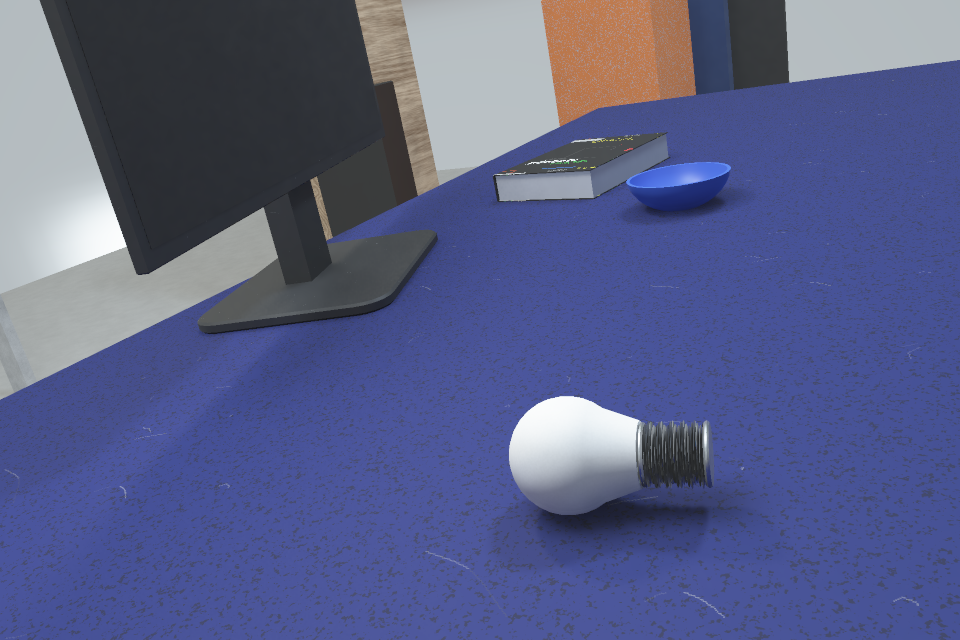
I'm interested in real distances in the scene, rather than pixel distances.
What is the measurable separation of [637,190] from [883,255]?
0.243m

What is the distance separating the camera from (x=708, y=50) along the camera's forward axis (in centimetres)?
313.8

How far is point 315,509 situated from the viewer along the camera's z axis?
1.159 feet

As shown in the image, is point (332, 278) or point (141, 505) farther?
point (332, 278)

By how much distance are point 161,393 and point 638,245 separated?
1.243 ft

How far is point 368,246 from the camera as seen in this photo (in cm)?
77.5

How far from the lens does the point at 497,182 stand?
0.900 m

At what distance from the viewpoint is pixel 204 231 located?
1.675 ft

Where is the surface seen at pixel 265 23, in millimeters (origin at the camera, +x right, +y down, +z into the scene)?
(-175, -242, 638)

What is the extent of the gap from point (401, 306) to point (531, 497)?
1.071ft

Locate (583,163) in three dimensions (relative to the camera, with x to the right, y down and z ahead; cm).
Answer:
(11.4, -17.2, 85.9)

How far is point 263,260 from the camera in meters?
4.086

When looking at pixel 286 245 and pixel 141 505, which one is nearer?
pixel 141 505

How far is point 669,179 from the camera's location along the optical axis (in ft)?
2.521

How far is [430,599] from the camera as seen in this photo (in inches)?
11.08

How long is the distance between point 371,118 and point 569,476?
67.3 cm

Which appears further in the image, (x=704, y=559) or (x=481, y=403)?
(x=481, y=403)
